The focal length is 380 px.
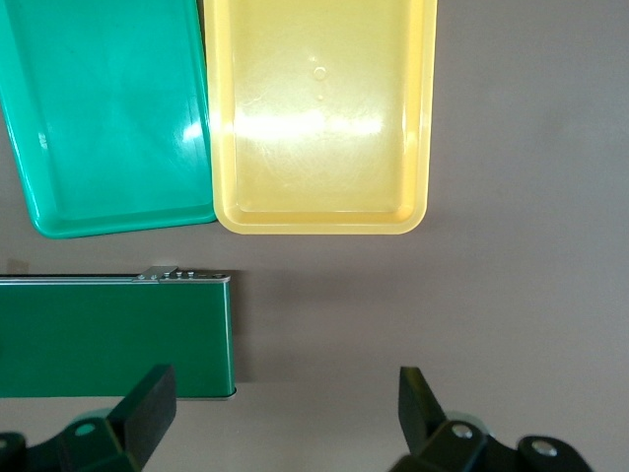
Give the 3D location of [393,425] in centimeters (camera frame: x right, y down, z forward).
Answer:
(11.8, 28.1, 56.1)

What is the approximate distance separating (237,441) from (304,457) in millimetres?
104

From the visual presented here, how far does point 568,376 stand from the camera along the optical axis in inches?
21.36

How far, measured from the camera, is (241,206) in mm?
500

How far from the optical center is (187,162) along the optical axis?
0.492 metres

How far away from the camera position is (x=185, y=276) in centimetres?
46.6

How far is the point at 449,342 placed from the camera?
0.535m

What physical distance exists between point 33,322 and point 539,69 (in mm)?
696

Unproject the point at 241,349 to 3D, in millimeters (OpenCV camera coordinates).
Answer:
(-104, 161, 540)

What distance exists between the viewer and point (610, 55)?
461 mm

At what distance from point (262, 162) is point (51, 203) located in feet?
0.933

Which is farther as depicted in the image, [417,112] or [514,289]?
[514,289]

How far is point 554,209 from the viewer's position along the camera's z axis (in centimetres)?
49.7

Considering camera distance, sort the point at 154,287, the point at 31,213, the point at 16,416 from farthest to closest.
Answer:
the point at 16,416 > the point at 31,213 > the point at 154,287

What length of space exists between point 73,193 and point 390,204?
1.372 feet

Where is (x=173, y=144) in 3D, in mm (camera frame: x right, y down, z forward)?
(-181, -117, 488)

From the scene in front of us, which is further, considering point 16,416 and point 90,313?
point 16,416

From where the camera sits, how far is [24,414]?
565 millimetres

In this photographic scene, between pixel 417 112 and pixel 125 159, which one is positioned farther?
pixel 125 159

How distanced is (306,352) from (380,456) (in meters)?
0.205

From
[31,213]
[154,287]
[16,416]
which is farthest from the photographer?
[16,416]

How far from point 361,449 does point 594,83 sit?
23.26 inches

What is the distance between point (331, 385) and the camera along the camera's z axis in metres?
0.550
